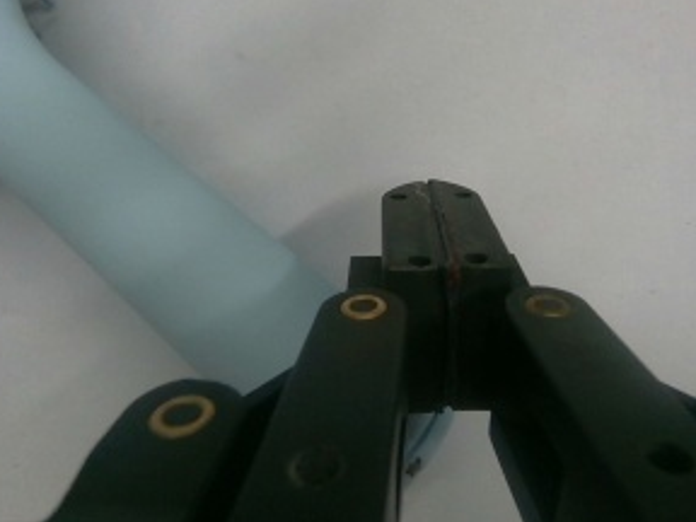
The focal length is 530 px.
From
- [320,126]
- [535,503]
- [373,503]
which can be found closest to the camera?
[373,503]

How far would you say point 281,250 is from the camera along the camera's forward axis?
103mm

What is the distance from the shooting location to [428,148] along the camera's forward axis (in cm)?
12.0

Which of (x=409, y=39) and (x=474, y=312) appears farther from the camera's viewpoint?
(x=409, y=39)

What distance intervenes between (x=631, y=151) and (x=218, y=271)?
101mm

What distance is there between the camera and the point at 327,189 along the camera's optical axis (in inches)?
4.66

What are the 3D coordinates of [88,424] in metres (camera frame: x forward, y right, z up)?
(0.113, -0.053, -0.033)

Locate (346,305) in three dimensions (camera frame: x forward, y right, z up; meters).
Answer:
(0.078, 0.000, -0.007)

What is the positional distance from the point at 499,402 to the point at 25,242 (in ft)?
0.328

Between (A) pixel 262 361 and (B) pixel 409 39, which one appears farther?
(B) pixel 409 39

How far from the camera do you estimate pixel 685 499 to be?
0.044 meters

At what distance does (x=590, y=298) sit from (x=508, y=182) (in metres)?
0.034

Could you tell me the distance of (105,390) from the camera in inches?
4.46

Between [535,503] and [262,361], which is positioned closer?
[535,503]

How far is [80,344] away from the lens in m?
0.114

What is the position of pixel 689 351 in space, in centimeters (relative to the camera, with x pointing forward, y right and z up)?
(12.0, 8.3, -2.2)

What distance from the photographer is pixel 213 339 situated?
10.0 cm

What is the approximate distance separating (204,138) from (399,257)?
0.194 feet

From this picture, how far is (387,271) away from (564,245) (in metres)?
0.060

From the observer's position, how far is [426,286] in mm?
80

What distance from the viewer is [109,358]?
0.114m

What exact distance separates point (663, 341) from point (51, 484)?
0.138 meters

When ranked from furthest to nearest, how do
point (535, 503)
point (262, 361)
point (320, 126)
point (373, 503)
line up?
point (320, 126), point (262, 361), point (535, 503), point (373, 503)
